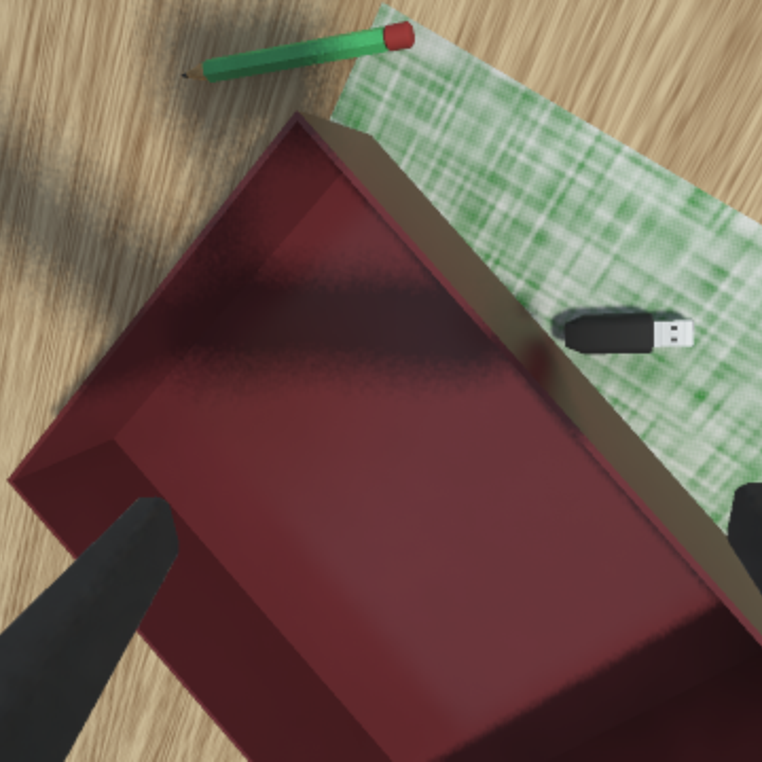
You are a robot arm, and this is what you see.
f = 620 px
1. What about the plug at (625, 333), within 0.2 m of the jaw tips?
yes
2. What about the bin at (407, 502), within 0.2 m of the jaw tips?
yes
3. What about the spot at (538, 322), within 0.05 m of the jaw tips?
no
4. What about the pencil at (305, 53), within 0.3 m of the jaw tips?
yes
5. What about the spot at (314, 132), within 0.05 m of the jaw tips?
no
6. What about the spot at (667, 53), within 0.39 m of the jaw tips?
yes
